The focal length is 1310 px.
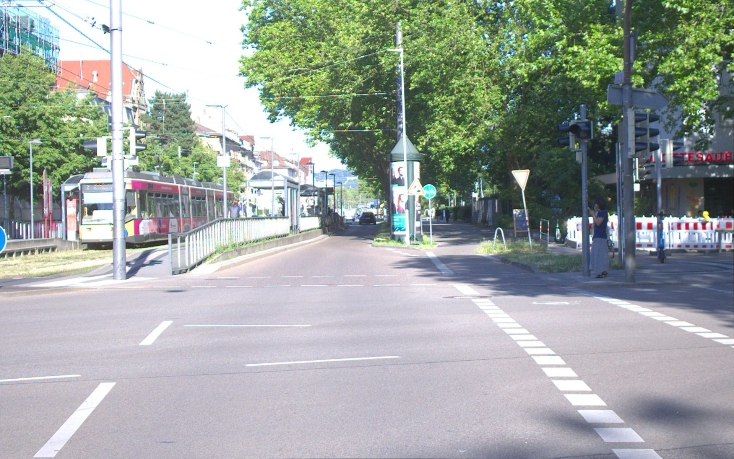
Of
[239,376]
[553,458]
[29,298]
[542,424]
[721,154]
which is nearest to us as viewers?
[553,458]

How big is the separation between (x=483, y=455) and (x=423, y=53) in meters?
58.0

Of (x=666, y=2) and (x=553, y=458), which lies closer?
(x=553, y=458)

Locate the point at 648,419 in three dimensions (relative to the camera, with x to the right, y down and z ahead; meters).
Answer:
(1.94, 1.32, 8.93)

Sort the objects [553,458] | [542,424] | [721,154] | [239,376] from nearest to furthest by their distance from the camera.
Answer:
1. [553,458]
2. [542,424]
3. [239,376]
4. [721,154]

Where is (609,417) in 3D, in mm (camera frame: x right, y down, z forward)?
(1684, 1317, 9013)

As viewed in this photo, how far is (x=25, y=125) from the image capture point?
78.8 meters

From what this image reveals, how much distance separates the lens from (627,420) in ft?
29.3

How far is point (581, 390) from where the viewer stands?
1015 centimetres

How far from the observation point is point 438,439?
8160 mm

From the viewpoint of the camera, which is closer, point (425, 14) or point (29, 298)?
point (29, 298)

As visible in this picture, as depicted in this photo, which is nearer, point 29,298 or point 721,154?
point 29,298

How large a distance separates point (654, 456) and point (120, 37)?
21837 millimetres

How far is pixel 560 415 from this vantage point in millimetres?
9078

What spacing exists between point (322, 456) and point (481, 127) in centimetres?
6091

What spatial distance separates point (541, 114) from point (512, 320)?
1971 inches

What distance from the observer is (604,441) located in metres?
8.11

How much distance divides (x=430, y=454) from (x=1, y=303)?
13501 millimetres

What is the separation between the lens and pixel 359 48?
71600 mm

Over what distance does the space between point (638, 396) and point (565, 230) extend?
156ft

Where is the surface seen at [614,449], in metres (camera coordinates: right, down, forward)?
(1.52, 1.36, 7.97)

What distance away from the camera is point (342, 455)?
7631mm

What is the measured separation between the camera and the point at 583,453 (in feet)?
25.6
